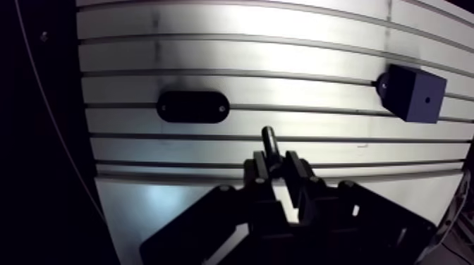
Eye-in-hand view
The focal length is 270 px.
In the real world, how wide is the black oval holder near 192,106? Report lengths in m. Approximately 0.045 meters.
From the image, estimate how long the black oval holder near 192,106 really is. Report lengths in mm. Approximately 105 millimeters.
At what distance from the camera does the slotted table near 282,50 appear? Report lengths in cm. The depth is 35.7 centimeters.
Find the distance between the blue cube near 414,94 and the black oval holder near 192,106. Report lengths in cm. 31.9 centimeters
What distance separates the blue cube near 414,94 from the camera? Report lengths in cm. Depth: 31.5 centimeters.
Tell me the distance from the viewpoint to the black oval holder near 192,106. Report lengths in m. That's 0.370 meters.
